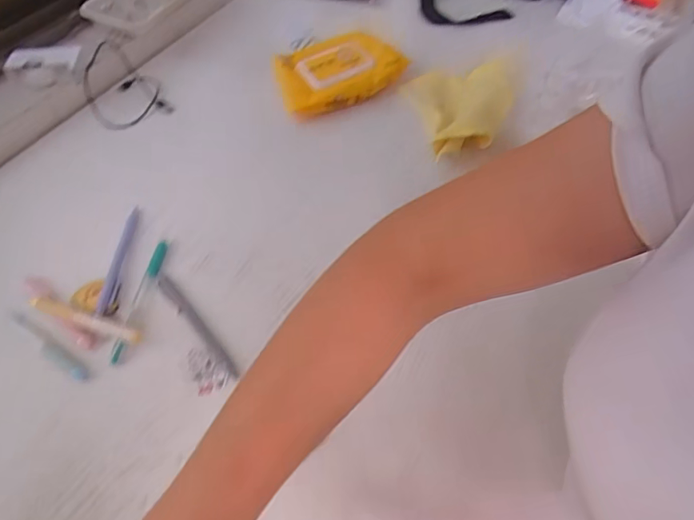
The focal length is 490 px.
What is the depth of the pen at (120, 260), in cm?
49.8
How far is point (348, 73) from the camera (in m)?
0.65
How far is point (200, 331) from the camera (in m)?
0.44
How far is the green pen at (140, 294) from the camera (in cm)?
46.4
